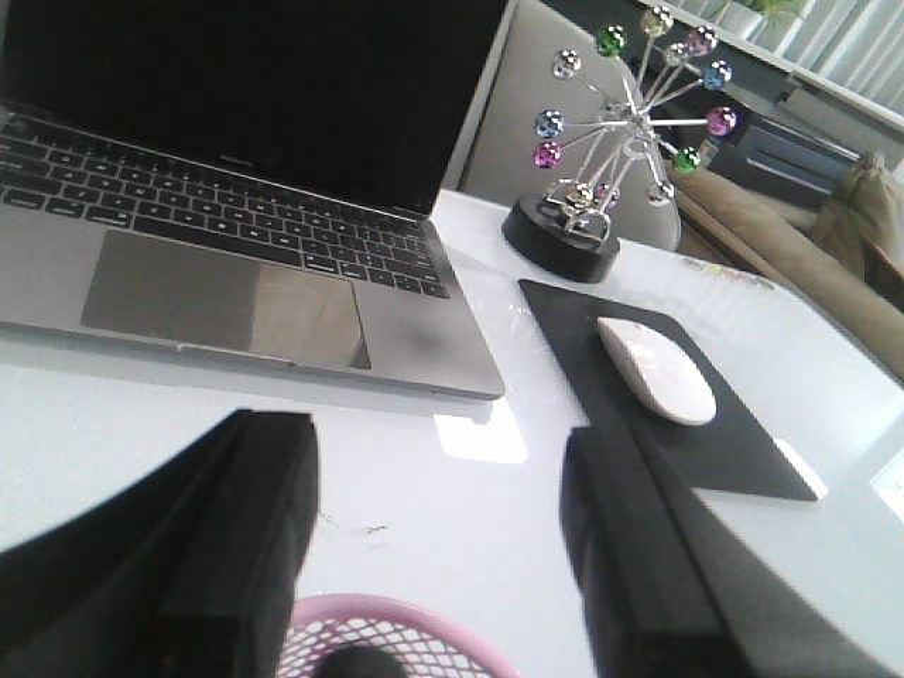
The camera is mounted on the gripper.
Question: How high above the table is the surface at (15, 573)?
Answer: 15.7 centimeters

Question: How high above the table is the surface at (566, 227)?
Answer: 3.6 centimeters

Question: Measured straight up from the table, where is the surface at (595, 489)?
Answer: 17.0 centimeters

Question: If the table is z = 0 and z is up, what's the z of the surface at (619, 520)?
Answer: 17.2 centimeters

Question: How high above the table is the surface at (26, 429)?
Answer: 0.0 centimeters

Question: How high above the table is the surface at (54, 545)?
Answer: 15.6 centimeters

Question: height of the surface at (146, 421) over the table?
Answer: 0.0 centimeters

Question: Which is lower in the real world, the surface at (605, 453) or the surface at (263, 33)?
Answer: the surface at (263, 33)

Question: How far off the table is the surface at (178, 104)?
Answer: 4.2 centimeters

